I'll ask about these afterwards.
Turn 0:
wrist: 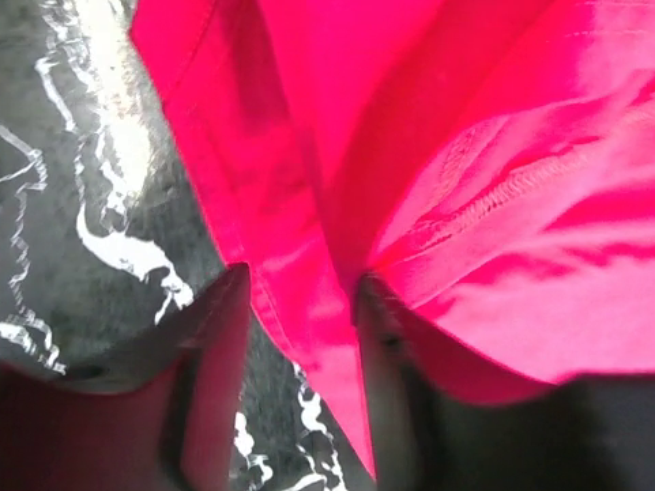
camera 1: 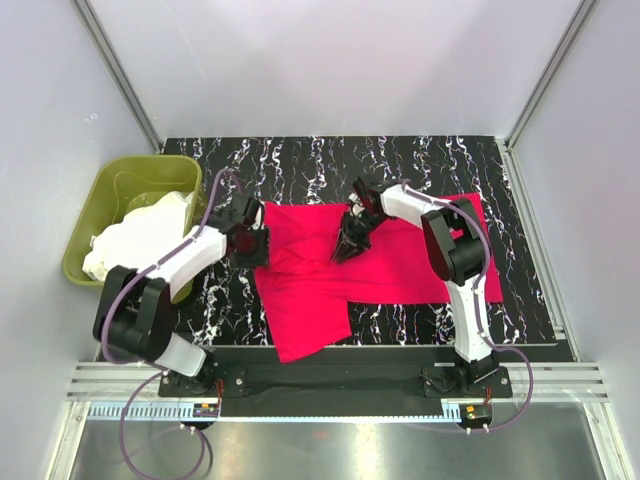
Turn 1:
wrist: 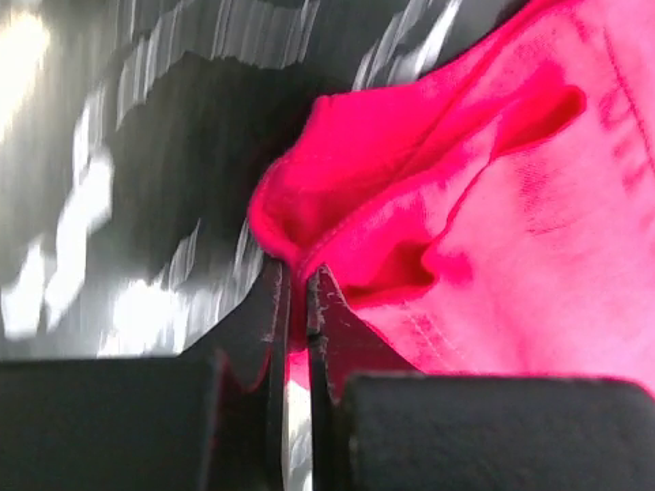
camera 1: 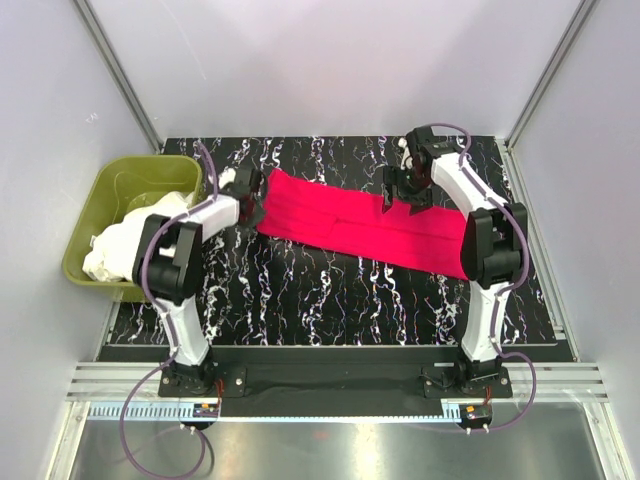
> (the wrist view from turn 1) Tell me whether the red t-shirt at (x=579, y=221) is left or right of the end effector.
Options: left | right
right
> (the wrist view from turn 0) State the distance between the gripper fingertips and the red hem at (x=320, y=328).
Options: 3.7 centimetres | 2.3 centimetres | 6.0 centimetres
6.0 centimetres
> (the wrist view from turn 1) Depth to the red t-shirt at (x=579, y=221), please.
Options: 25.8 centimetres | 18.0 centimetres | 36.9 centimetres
18.0 centimetres
